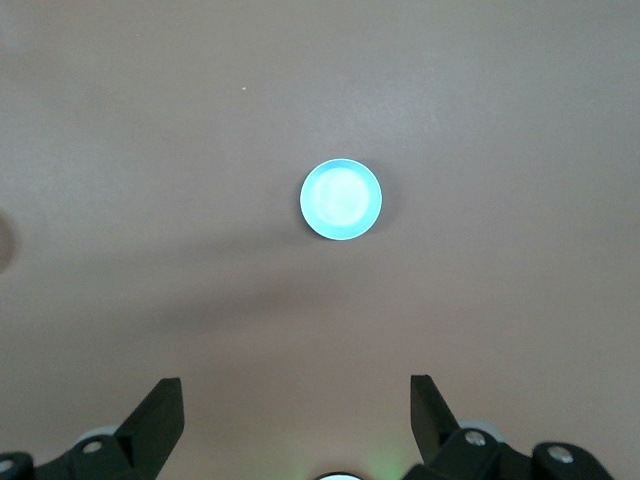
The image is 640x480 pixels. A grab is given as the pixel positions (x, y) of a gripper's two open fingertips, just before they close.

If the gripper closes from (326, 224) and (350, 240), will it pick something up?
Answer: No

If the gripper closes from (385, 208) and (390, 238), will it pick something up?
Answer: No

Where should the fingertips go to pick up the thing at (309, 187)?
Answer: [[298, 216], [321, 207]]

